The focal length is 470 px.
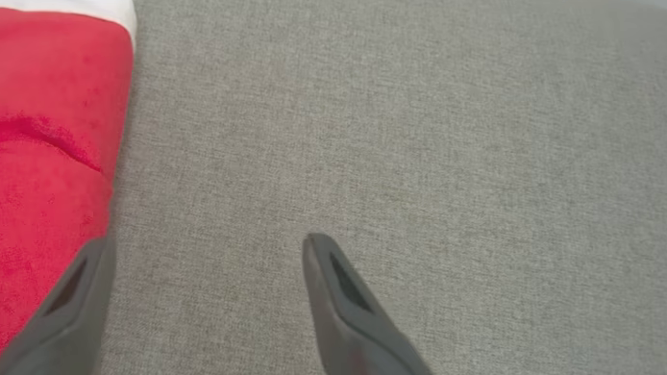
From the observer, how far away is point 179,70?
220mm

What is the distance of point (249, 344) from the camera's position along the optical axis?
17.7 centimetres

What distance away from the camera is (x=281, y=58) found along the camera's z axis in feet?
0.778

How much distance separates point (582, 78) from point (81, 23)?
24.5cm

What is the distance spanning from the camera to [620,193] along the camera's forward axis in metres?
0.250

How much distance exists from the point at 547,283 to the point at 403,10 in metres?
0.154

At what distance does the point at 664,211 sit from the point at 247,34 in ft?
0.704

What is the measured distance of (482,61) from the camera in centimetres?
26.6

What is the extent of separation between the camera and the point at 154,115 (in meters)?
0.206

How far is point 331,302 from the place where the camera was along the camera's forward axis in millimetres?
89

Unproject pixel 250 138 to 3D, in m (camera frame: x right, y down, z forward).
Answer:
(-0.037, -0.022, 0.213)

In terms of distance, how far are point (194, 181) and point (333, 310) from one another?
128 millimetres

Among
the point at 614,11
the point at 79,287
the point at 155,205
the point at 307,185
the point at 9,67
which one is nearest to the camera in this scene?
the point at 79,287

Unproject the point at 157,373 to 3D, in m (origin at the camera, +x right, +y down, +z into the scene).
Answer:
(-0.066, 0.071, 0.164)

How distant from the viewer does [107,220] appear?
0.165 meters

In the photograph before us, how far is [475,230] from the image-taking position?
22.1 cm

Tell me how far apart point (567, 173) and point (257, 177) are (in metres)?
0.145

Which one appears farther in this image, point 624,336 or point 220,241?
point 624,336

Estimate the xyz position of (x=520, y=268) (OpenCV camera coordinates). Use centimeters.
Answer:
(7.8, 3.5, 21.9)

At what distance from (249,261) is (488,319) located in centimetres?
10.1

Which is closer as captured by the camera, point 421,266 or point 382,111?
point 421,266

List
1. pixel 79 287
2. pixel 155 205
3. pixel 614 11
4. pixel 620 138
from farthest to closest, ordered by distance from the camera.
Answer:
pixel 614 11
pixel 620 138
pixel 155 205
pixel 79 287

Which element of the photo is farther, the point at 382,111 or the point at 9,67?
the point at 382,111
